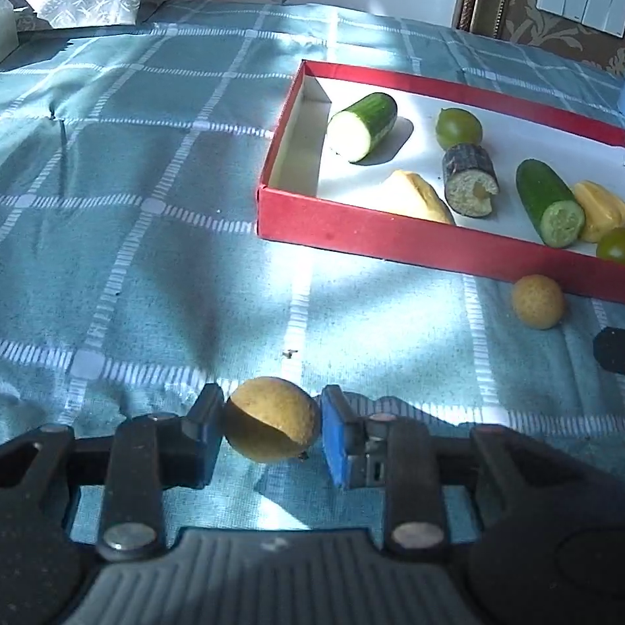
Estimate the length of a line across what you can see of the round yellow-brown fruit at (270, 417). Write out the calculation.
Real size: about 2.6 cm
Endpoints: (262, 376), (279, 460)
Size in pixels = sqrt((279 - 262)^2 + (460 - 376)^2) = 86 px
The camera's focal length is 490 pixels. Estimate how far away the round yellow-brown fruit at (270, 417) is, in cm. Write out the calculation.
Depth = focal length * real size / size in pixels = 490 * 2.6 / 86 = 14.8 cm
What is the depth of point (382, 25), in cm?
56.3
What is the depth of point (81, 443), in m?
0.09
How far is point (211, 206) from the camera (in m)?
0.28
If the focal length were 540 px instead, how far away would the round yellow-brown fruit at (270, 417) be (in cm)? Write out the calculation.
Depth = focal length * real size / size in pixels = 540 * 2.6 / 86 = 16.3 cm
